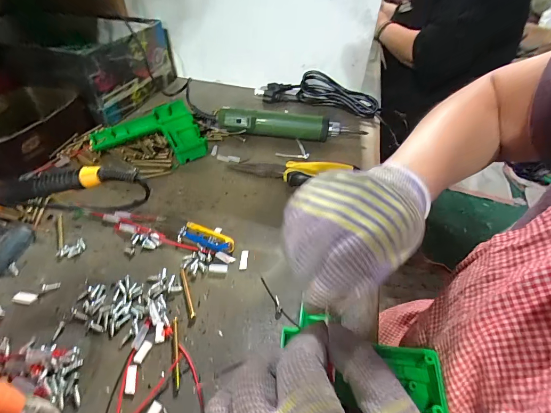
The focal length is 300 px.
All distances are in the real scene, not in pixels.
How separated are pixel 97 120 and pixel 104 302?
348 mm

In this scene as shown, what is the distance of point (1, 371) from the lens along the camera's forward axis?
0.22m

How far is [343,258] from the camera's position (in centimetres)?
16.5

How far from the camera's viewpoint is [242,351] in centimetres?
24.9

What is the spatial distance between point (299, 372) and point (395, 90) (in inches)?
38.02

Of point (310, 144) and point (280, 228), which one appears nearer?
point (280, 228)

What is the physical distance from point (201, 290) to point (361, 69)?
51.1 centimetres

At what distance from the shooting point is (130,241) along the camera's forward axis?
33.1 cm

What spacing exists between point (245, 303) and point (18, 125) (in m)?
0.49

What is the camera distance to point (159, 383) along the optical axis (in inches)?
9.00

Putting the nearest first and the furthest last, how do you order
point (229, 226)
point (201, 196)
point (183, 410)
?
point (183, 410) < point (229, 226) < point (201, 196)

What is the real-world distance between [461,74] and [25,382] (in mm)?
1150

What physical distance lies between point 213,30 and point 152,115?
242 millimetres

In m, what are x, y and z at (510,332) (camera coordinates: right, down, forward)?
(0.146, 0.079, 0.184)

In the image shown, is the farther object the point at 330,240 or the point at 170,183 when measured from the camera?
the point at 170,183

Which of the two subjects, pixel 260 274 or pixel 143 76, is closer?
pixel 260 274

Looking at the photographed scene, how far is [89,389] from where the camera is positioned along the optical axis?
8.86 inches

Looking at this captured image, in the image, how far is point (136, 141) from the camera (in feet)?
1.52

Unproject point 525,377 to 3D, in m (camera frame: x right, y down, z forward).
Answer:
(0.142, 0.098, 0.169)

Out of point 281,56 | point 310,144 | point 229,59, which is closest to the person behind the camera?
point 310,144

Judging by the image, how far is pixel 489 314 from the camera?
189 mm

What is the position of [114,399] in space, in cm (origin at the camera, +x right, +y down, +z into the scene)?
(-12.0, 14.3, 22.0)

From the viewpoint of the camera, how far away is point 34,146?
41.1 cm
